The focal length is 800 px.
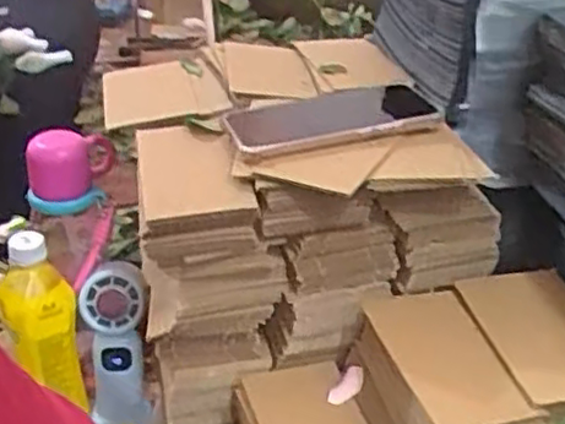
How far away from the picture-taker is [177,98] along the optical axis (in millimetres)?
754

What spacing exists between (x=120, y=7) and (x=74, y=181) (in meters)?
1.263

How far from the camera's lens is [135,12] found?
190.4 centimetres

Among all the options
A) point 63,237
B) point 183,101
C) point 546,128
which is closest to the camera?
point 546,128

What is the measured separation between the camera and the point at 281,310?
0.633m

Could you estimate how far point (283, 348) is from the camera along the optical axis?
2.115 ft

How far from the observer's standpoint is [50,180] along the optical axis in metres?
0.755

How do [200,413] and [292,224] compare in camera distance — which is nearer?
[292,224]

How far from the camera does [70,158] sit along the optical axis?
2.480 feet

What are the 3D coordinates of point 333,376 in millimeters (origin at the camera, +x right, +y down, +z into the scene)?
(43, 136, 664)

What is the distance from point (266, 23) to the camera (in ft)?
5.613

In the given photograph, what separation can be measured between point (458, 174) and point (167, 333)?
0.838ft

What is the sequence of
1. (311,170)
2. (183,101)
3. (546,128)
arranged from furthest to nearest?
(183,101) → (546,128) → (311,170)

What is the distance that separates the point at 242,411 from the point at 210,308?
0.283ft

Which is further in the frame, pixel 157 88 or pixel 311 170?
pixel 157 88

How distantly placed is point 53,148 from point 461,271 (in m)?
0.386

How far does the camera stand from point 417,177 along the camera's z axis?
594mm

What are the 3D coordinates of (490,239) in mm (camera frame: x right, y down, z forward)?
(171, 23, 655)

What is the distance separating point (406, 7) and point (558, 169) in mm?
243

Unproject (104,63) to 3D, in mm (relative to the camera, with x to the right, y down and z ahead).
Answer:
(-423, -354, 1924)

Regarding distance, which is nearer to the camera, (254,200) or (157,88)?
(254,200)

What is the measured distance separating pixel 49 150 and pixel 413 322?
1.214 ft

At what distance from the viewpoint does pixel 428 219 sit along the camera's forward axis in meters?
0.618
